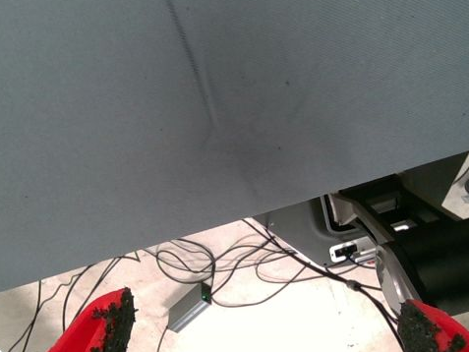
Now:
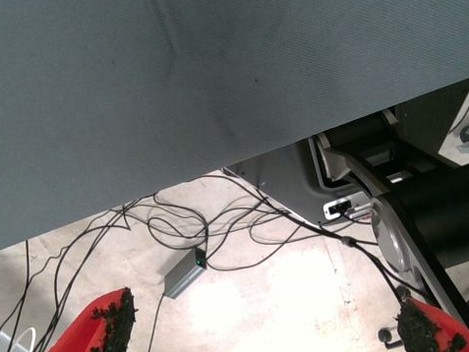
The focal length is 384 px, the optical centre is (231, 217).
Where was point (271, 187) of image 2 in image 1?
[280, 227]
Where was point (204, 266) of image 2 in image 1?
[208, 302]
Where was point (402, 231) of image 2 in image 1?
[405, 279]
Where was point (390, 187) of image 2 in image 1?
[395, 235]
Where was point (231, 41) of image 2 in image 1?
[260, 117]
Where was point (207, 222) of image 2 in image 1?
[215, 258]
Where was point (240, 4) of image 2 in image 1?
[269, 89]
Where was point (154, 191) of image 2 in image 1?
[183, 235]
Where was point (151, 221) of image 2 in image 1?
[160, 254]
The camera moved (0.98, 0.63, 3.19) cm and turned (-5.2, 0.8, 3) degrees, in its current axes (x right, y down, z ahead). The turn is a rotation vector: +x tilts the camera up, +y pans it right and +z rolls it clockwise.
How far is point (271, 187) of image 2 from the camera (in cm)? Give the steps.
Same point in image 1: (280, 227)
Lens distortion: small
Without the rotation = (280, 227) rotated by (5.2, -0.8, -3) degrees = (274, 190)
Shift in x = 274 − 271 = 3 px, too small to triangulate
Depth ≈ 94.2 cm
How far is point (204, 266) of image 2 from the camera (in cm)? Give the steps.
Same point in image 1: (208, 302)
Lens distortion: small
Without the rotation = (208, 302) rotated by (5.2, -0.8, -3) degrees = (207, 267)
Shift in x = 207 − 204 = 3 px, too small to triangulate
Depth ≈ 142.3 cm
